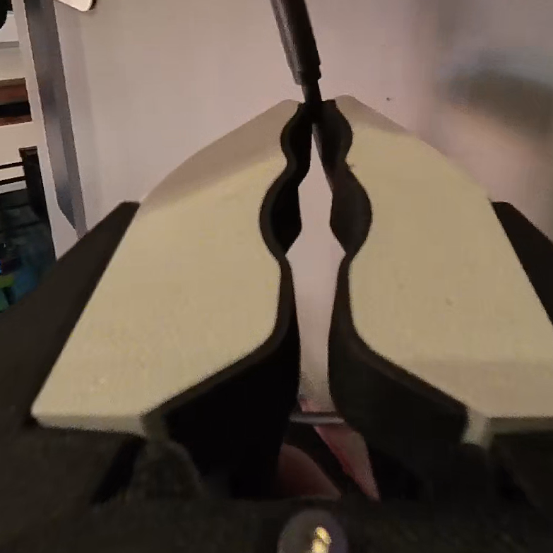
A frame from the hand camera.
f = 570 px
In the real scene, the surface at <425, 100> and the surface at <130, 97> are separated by 24 cm, point to point.
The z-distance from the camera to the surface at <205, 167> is 10 cm.
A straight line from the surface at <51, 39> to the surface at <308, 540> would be 49 cm long.
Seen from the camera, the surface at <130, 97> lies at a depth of 33 cm.
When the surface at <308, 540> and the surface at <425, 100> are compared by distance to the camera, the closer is the surface at <308, 540>.
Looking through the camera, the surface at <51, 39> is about 46 cm away.
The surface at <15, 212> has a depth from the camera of 292 cm.
